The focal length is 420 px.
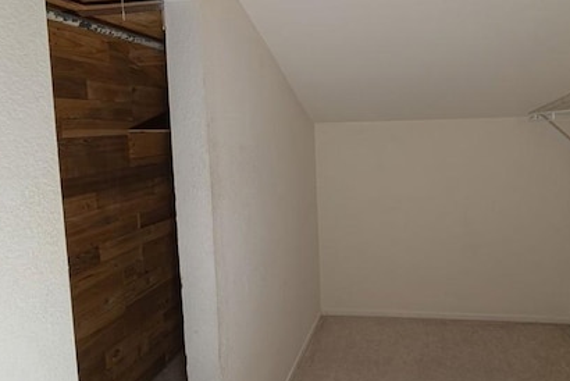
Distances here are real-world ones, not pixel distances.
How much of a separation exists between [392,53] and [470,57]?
0.44 meters

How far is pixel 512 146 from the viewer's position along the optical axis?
3.03 m

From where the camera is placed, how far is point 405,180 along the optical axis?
3.30 metres

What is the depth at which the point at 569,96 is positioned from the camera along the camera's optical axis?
8.40 feet

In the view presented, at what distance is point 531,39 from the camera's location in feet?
6.28

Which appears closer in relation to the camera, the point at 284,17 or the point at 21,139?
the point at 21,139

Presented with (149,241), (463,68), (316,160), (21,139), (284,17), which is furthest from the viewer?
(316,160)

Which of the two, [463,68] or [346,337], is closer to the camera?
[463,68]

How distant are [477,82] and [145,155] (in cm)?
208

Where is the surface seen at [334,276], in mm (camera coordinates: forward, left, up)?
(3559, -434, -718)

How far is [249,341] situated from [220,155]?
0.90m

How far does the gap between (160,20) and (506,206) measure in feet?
9.00

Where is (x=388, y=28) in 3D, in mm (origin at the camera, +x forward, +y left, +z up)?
(1904, -500, 778)

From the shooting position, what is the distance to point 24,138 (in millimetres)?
833

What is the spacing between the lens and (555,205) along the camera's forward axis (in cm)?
298

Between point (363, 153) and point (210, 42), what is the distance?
2.04 metres

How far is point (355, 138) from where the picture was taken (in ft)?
11.0

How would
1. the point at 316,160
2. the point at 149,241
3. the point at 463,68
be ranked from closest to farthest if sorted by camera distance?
the point at 463,68, the point at 149,241, the point at 316,160

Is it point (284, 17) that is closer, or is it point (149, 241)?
point (284, 17)

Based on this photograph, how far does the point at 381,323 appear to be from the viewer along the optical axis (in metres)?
3.36

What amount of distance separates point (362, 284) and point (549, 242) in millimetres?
1520

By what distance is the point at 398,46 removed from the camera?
80.9 inches

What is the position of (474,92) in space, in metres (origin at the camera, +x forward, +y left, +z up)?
(2.59, -1.26, 0.65)
